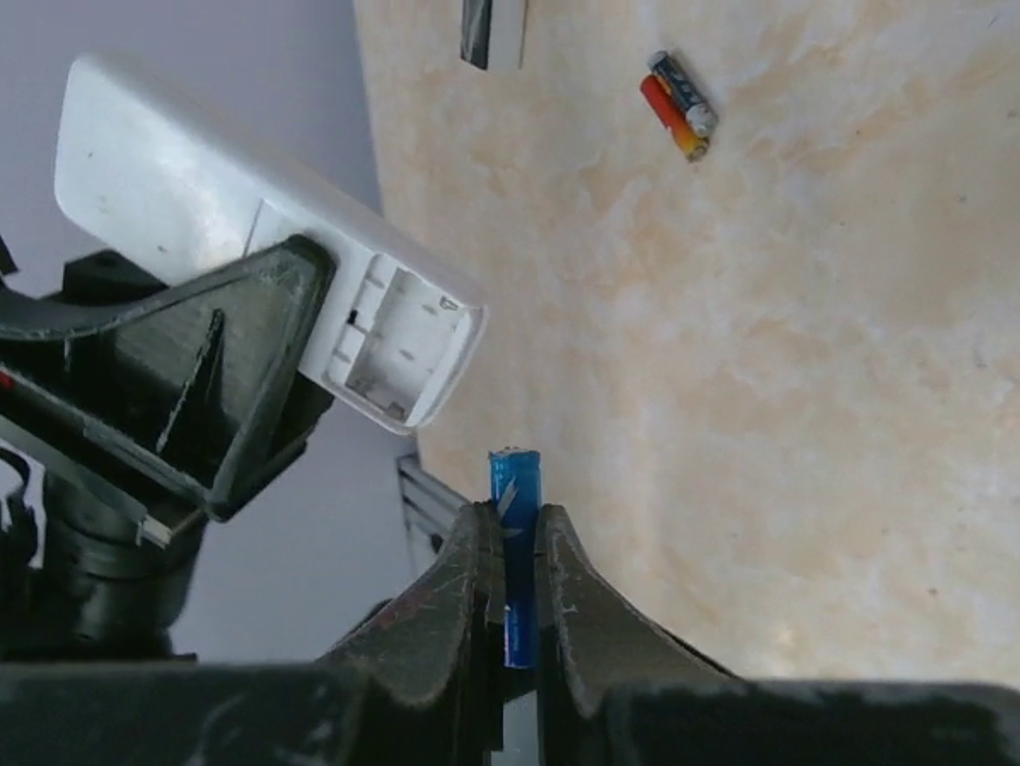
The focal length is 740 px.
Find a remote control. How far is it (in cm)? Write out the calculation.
Pixel: (227, 222)
Edge pixels: (61, 111), (462, 374)
Size in pixels = √((462 − 61)² + (374 − 111)²) = 480 px
Actual size ≈ 13.2 cm
Depth = focal length × actual size / size in pixels = 740 × 13.2 / 480 = 20.4 cm
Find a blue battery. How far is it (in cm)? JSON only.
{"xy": [515, 502], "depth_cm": 13.2}
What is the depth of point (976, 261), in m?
0.224
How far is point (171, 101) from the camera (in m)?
0.195
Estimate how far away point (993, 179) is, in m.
0.214
